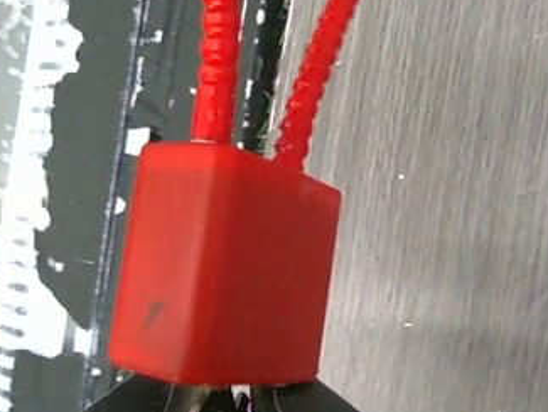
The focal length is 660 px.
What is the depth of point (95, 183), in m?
0.309
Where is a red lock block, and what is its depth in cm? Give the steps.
Position in the image: (228, 265)
Edge pixels: (209, 384), (243, 150)
Size in pixels = sqrt((243 - 209)**2 + (384 - 150)**2) = 236 px
Actual size ~ 3.0 cm
Distance from the camera = focal length * actual size / size in pixels = 660 * 3.0 / 236 = 8.4 cm
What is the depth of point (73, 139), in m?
0.315
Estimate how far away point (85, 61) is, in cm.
31.5
